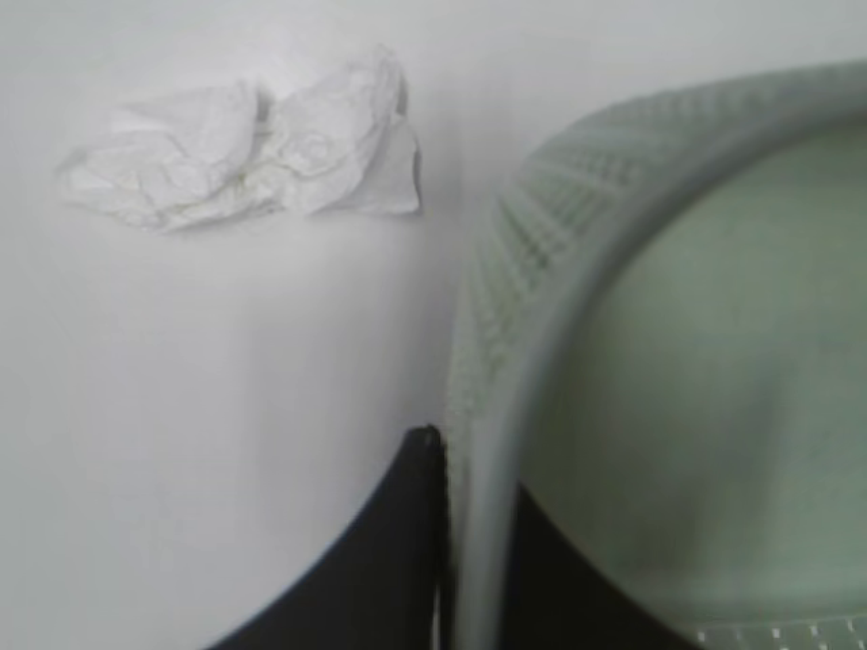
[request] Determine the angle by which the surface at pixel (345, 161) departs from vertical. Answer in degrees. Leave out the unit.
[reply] 35
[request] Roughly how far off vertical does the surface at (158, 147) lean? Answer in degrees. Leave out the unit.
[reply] 82
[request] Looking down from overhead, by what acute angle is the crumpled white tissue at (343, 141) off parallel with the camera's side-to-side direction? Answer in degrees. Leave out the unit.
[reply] 4
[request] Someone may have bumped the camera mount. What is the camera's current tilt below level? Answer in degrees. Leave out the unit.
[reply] 75
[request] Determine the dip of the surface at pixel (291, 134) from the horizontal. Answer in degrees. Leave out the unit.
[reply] 29
